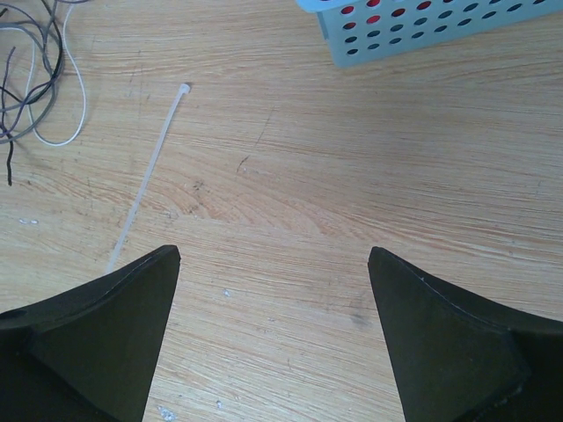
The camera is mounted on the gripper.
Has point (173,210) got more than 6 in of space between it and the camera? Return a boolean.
true
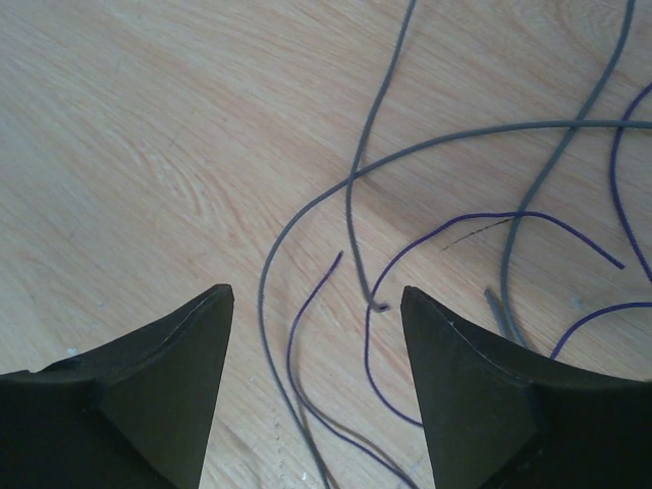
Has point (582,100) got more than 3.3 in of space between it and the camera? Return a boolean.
true
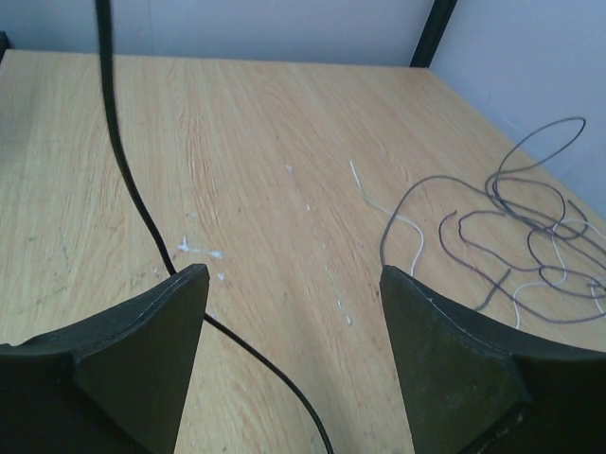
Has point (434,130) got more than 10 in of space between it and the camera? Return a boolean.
true
